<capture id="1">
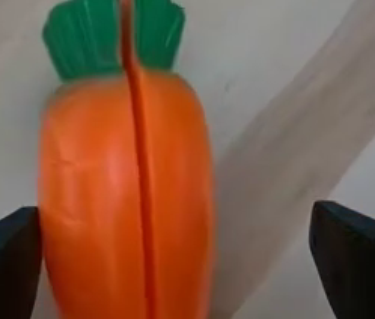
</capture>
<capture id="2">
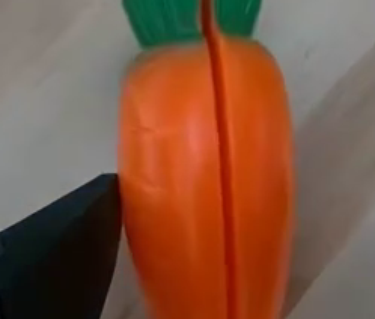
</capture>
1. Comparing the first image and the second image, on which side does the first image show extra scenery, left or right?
right
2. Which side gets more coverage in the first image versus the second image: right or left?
right
